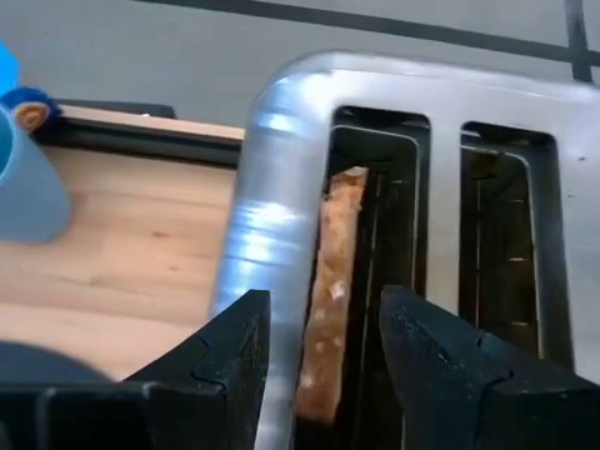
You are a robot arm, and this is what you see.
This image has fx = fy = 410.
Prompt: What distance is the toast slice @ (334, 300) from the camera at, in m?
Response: 0.129 m

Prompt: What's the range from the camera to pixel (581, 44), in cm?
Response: 160.3 cm

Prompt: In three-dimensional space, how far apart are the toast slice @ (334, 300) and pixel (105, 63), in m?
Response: 1.472 m

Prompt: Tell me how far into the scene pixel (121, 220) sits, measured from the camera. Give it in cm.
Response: 32.2 cm

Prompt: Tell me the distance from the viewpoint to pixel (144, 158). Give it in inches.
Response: 13.4 in

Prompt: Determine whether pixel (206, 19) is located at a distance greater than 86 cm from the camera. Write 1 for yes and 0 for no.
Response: 1

